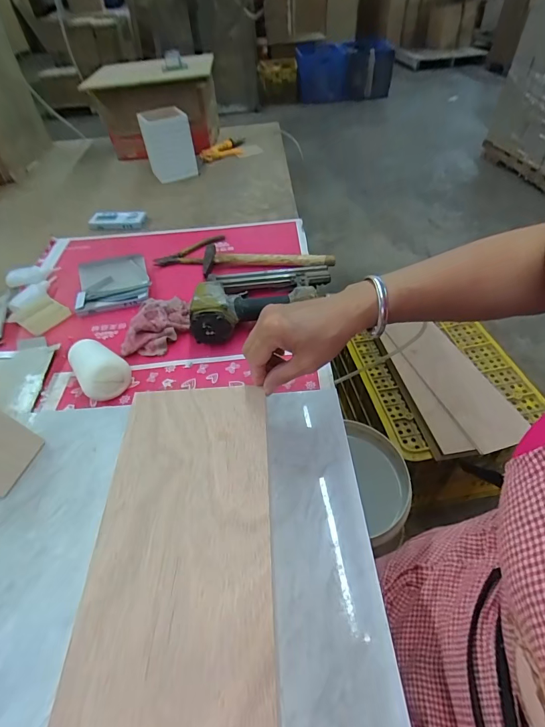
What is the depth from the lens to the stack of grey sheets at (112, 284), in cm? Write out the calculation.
Edge pixels: (76, 295), (150, 281)
True size across the line of sight ≈ 13.7 cm
Size in pixels = sqrt((150 - 76)^2 + (295 - 281)^2) = 75 px
Focal length ≈ 380 px
Depth = focal length * true size / size in pixels = 380 * 13.7 / 75 = 69.4 cm
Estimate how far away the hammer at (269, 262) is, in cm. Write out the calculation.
Edge pixels: (202, 268), (334, 256)
True size across the line of sight ≈ 24.7 cm
Size in pixels = sqrt((334 - 202)^2 + (268 - 256)^2) = 133 px
Depth = focal length * true size / size in pixels = 380 * 24.7 / 133 = 70.6 cm
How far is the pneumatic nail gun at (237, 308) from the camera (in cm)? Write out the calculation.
Edge pixels: (192, 336), (328, 268)
True size across the line of sight ≈ 24.6 cm
Size in pixels = sqrt((328 - 192)^2 + (336 - 268)^2) = 152 px
Depth = focal length * true size / size in pixels = 380 * 24.6 / 152 = 61.5 cm
